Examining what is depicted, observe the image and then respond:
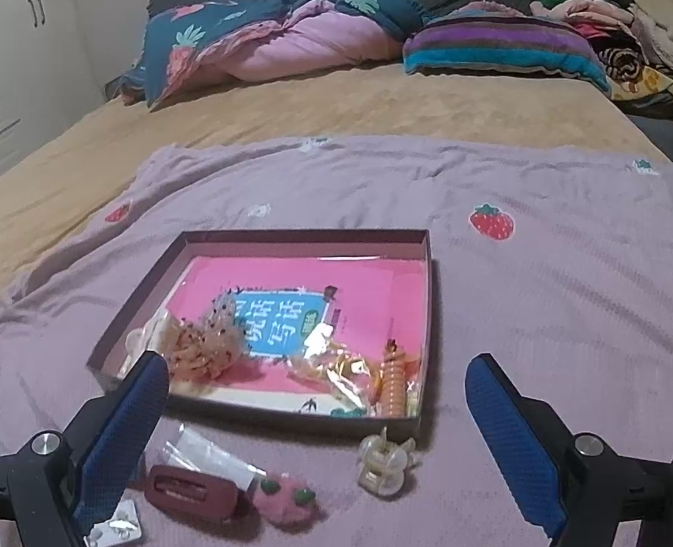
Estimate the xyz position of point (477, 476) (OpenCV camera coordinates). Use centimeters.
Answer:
(10.0, 14.4, 25.5)

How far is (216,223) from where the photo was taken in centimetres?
55.7

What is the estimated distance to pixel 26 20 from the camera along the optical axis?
1.653 meters

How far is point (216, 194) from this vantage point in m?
0.615

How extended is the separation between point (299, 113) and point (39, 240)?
2.127 feet

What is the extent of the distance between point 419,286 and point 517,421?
1.101 feet

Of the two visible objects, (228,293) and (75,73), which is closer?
(228,293)

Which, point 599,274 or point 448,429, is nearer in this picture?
point 448,429

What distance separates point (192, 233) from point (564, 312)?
431 millimetres

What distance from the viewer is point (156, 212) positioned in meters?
0.609

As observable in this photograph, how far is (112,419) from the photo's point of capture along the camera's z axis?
8.0 cm

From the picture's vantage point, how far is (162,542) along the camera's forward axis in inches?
9.29

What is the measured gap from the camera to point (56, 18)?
6.127ft

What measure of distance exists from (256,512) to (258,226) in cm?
36.6

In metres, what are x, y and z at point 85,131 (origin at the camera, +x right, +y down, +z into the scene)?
(-0.921, -0.513, 1.253)

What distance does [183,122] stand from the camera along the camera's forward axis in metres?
1.059

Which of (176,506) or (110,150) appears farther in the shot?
(110,150)

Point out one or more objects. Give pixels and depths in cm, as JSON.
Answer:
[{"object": "shallow box", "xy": [365, 289], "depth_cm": 42.6}, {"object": "bed", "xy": [321, 109], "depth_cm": 92.8}, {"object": "lilac blanket", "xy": [591, 291], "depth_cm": 36.0}]
